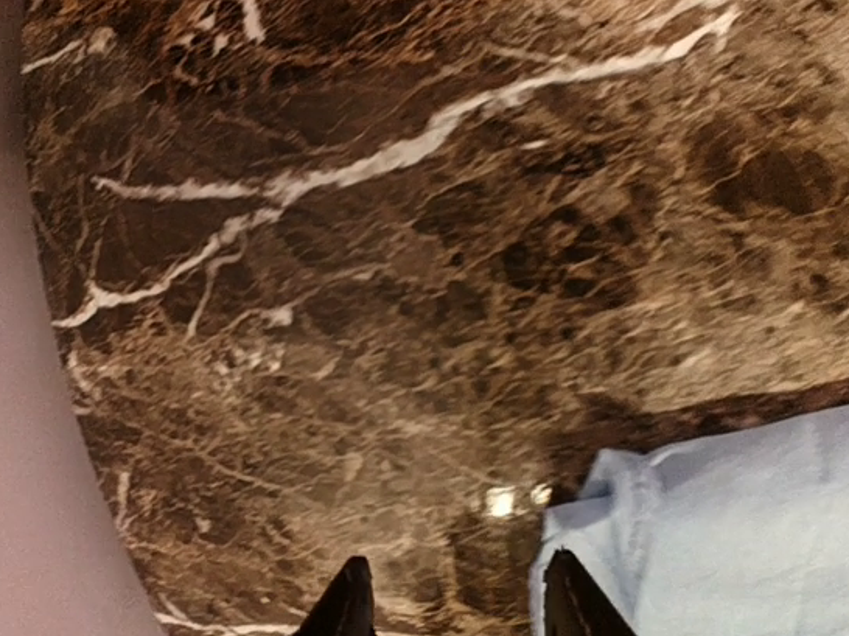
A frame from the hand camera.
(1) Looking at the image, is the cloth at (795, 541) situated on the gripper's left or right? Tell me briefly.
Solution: Going by the photo, right.
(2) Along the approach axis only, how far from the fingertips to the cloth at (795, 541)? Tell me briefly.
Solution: 2.4cm in the pointing direction.
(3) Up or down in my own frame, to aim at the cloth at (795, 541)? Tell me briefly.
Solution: Shift down, then it points at the cloth at (795, 541).
